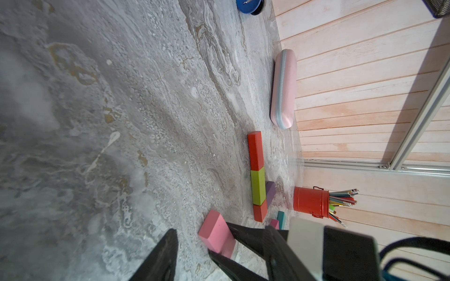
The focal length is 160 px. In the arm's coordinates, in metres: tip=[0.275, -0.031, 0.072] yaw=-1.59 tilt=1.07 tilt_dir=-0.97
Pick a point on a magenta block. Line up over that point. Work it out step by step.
Magenta block: pixel (214, 233)
Spot straight below the gripper: (160, 213)
Gap right in the picture ≈ 0.061 m
Gap up in the picture ≈ -0.036 m
Picture right, in the arm's axes = (cos(yaw), sin(yaw)) = (cos(-1.59), sin(-1.59)) = (-0.019, -1.000)
Picture up, in the arm's axes = (-sin(yaw), cos(yaw)) = (1.000, -0.019)
Move = gap right × picture right + gap up × picture up = 0.061 × (-0.019, -1.000) + (-0.036) × (1.000, -0.019) = (-0.037, -0.060) m
Goal = tip + move = (0.275, -0.031) + (-0.037, -0.060) = (0.238, -0.091) m
Distance to move = √((-0.037)² + (-0.060)²) = 0.070 m
Lined up already (within 0.02 m)? 0.070 ≥ 0.02, so no
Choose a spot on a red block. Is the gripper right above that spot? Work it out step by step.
Red block: pixel (253, 137)
Spot straight below the gripper: (160, 213)
Gap right in the picture ≈ 0.159 m
Gap up in the picture ≈ 0.071 m
Picture right, in the arm's axes = (cos(yaw), sin(yaw)) = (cos(-1.59), sin(-1.59)) = (-0.019, -1.000)
Picture up, in the arm's axes = (-sin(yaw), cos(yaw)) = (1.000, -0.019)
Move = gap right × picture right + gap up × picture up = 0.159 × (-0.019, -1.000) + 0.071 × (1.000, -0.019) = (0.068, -0.160) m
Goal = tip + move = (0.275, -0.031) + (0.068, -0.160) = (0.343, -0.191) m
Distance to move = √(0.068² + (-0.160)²) = 0.174 m
Lined up (within 0.02 m)? 0.174 ≥ 0.02, so no
